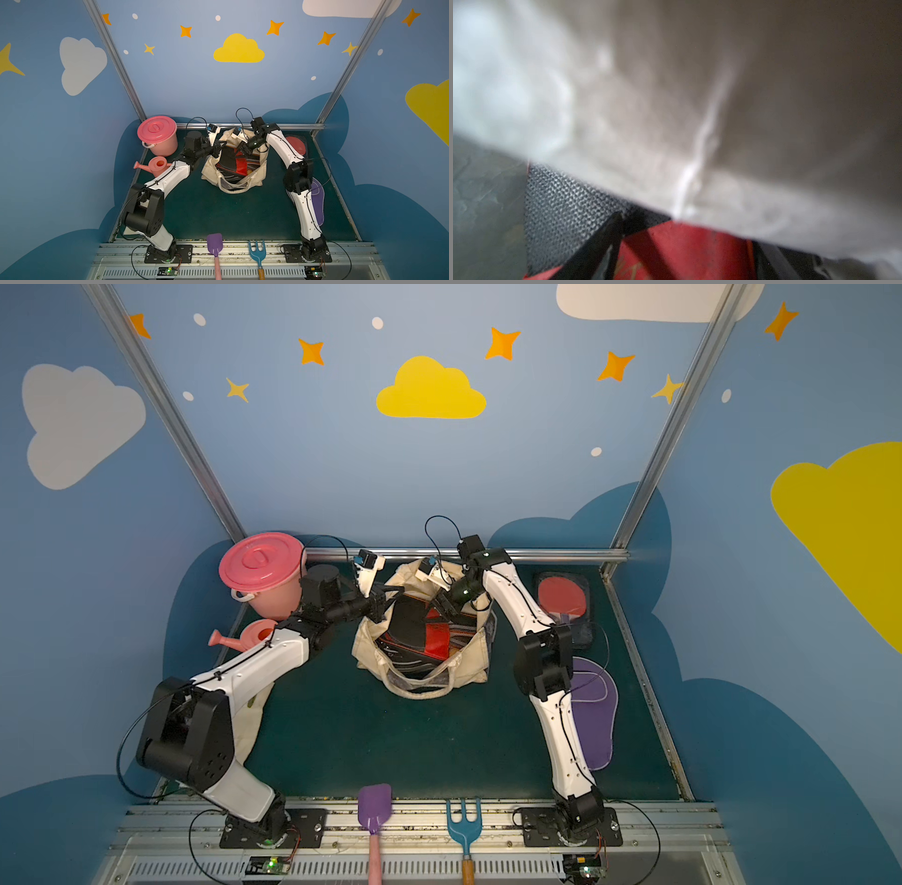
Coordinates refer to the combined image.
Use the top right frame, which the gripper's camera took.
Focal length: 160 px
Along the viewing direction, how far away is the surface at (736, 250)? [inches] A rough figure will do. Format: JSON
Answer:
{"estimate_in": 3}
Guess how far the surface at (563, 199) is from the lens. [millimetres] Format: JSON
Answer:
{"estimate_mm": 109}
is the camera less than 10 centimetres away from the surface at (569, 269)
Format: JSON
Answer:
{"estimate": true}
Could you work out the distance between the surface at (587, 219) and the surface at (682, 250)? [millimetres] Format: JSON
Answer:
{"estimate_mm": 61}
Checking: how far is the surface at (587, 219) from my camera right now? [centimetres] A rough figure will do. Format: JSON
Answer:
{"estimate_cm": 10}
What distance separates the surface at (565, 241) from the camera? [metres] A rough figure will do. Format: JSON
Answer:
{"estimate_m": 0.10}
